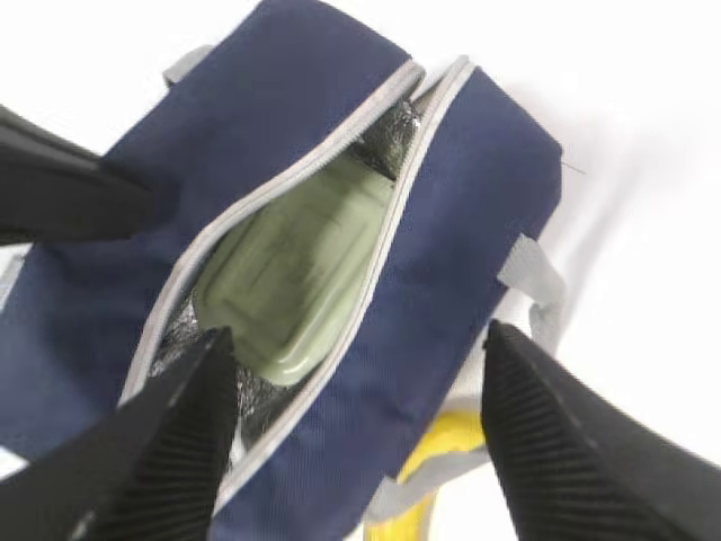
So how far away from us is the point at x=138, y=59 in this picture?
38.9 centimeters

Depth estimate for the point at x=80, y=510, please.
6.1 centimeters

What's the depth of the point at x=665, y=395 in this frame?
26.9 centimeters

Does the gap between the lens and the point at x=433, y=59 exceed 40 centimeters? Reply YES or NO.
NO

